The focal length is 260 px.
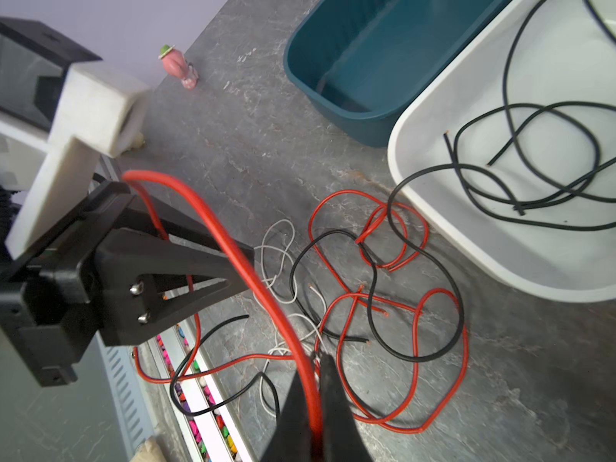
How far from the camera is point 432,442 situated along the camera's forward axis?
0.634 feet

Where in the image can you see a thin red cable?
(240, 263)

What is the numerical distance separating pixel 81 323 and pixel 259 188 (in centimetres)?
21.9

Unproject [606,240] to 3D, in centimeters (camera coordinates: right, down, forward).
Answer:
(20.9, 0.6, 17.5)

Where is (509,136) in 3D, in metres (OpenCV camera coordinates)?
(0.178, -0.078, 0.220)

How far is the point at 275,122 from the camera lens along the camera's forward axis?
1.133ft

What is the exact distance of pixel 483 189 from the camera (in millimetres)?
219

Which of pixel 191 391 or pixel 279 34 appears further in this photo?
pixel 279 34

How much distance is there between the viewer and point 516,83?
227 mm

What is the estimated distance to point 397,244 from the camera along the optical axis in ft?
0.79

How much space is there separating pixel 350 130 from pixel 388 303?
15.7cm

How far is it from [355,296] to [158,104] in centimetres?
48.8

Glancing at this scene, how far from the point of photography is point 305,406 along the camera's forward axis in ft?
0.22

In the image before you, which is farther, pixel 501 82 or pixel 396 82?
pixel 396 82

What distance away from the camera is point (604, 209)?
18.1 centimetres

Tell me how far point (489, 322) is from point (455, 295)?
0.03 m

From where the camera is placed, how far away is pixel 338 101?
30.6 cm

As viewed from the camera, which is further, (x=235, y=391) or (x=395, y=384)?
(x=235, y=391)
